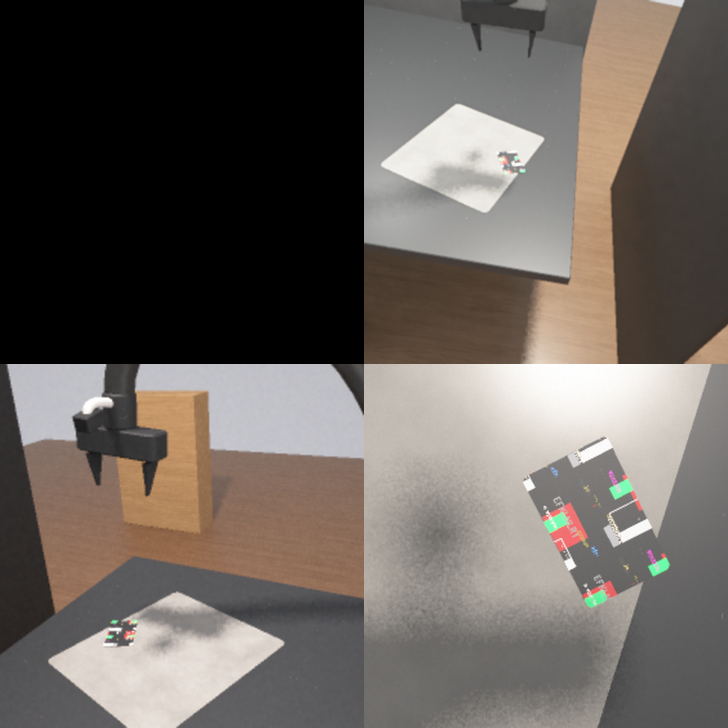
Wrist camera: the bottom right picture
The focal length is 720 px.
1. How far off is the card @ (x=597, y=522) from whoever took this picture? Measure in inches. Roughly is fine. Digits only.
16
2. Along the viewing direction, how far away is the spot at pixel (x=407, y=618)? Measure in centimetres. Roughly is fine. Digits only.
42
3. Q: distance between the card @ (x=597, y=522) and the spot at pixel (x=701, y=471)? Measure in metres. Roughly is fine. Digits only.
0.07
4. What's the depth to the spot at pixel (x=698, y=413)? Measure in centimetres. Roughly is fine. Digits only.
41
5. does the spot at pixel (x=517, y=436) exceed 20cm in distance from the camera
Yep.
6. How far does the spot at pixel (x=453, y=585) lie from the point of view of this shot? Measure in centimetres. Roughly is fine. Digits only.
42
